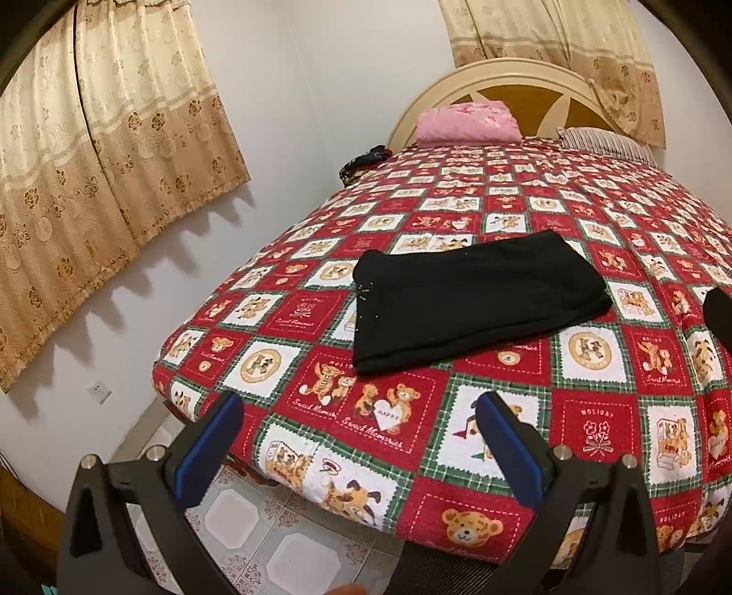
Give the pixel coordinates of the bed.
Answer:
(471, 526)
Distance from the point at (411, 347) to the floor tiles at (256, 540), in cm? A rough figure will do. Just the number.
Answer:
80
